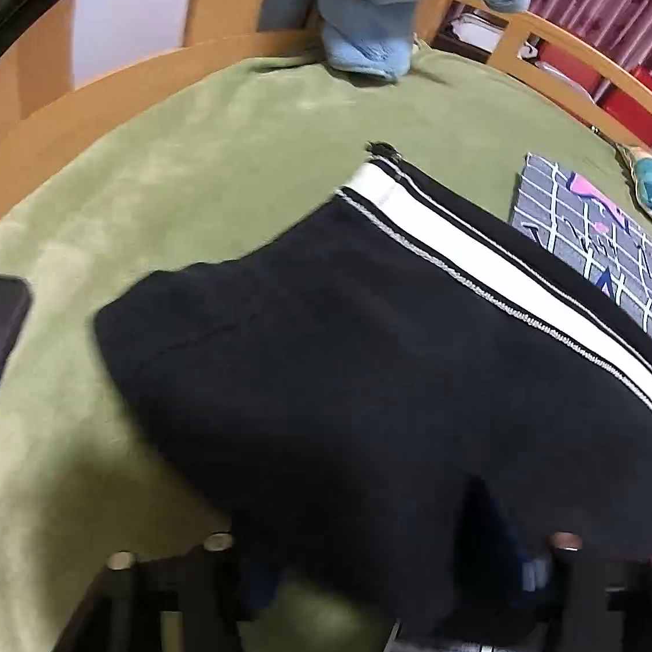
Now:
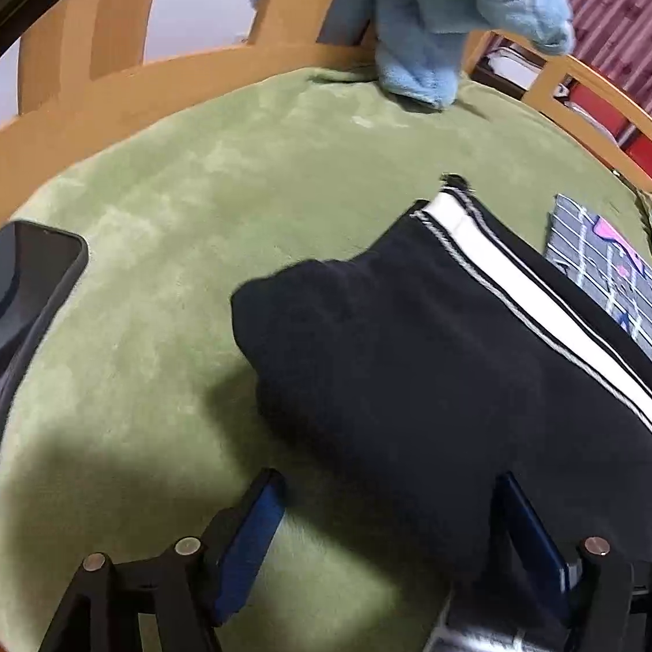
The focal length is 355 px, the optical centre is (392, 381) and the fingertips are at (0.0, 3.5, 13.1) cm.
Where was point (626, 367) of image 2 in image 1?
[607, 330]
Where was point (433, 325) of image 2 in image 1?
[360, 314]
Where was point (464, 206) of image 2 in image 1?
[393, 174]
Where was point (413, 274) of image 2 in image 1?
[332, 261]
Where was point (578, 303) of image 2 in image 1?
[547, 270]
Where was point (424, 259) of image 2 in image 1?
[347, 240]
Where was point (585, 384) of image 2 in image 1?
[558, 354]
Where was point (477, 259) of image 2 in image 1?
[414, 230]
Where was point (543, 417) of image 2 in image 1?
[503, 395]
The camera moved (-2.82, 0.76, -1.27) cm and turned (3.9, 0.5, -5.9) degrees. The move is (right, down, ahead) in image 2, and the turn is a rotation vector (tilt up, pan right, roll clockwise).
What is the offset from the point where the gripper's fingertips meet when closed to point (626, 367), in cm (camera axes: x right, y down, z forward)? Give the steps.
Same point in image 1: (607, 330)
Lens distortion: too large to triangulate
Depth by eye: about 21.7 cm
Right of the camera: about 17.0 cm
Down from the camera: about -1.0 cm
Offset = (right, down, depth) - fingertips = (17.0, -1.0, 21.7) - (0.0, 3.5, 13.1) = (17.0, -4.5, 8.6) cm
Between the fingers? no
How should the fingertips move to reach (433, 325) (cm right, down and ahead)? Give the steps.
Same point in image 1: (360, 314)
Lens distortion: small
Corrected for the turn = (360, 314) rotated by (-3.9, -0.5, 5.9) degrees = (363, 336)
Shift in x = 363 - 433 = -70 px
Pixels from centre = 363 - 392 = -29 px
Depth = (focal length * move right - pixels from centre * move ahead) / shift = (355 * (-2.82) - (-29) * (-1.27)) / (-70) = (-1001.1 - 36.83) / (-70) = -1037.93 / (-70) = 14.8 cm
Right of the camera = (x - centre x) * depth / focal length = (433 - 392) * 14.8 / 355 = 1.7 cm
Down from the camera = (y - centre y) * depth / focal length = (325 - 381) * 14.8 / 355 = -2.3 cm
Offset = (right, down, depth) - fingertips = (1.7, -2.3, 14.8) - (0.0, 3.5, 13.1) = (1.7, -5.8, 1.7) cm
Between the fingers? no
